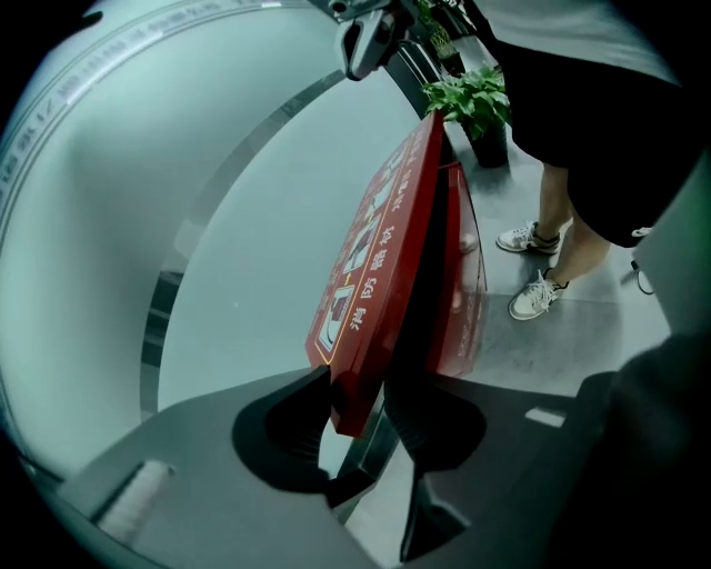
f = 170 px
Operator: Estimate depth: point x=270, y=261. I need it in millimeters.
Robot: 325 mm.
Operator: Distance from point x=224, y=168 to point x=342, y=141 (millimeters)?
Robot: 343 mm.
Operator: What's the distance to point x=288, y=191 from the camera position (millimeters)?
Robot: 333 mm.
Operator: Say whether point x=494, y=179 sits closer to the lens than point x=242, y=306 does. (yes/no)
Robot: No.
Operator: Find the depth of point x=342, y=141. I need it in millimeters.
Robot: 413 mm.
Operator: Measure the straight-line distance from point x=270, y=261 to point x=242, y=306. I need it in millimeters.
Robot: 106 mm.
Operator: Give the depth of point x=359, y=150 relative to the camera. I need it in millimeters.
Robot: 461 mm.
